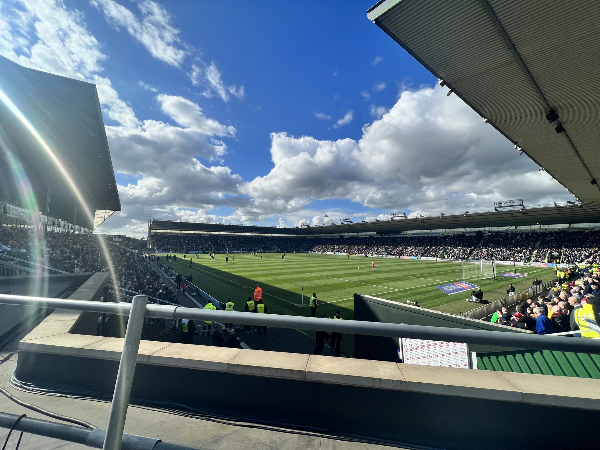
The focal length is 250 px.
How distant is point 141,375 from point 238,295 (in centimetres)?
1683

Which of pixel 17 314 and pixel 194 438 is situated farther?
pixel 17 314

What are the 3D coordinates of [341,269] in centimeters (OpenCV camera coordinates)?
(536, 569, 3231)

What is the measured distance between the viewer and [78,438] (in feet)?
3.27

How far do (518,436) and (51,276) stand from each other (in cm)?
1591

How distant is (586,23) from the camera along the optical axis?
5.41 meters

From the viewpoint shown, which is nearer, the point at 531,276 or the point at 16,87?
the point at 16,87

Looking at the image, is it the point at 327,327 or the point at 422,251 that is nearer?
the point at 327,327

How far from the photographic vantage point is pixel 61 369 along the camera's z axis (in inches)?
93.4

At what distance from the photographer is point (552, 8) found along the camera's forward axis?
5168 mm

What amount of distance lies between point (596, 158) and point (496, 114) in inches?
320

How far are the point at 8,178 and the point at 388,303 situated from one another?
114 feet

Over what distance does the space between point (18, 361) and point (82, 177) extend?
31.2m

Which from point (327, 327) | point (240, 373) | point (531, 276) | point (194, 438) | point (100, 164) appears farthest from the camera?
point (531, 276)

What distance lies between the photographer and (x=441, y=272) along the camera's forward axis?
29.8 metres

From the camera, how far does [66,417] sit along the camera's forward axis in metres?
1.73

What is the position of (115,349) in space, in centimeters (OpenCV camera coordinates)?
(-165, 111, 225)

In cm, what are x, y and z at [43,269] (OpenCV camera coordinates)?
(-1178, 205, 1155)

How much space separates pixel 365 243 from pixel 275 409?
238 ft

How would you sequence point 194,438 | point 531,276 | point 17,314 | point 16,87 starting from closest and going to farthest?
1. point 194,438
2. point 17,314
3. point 16,87
4. point 531,276

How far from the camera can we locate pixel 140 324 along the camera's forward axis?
1.07 meters

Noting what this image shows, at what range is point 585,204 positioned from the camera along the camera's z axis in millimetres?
27828

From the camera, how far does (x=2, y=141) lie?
711 inches
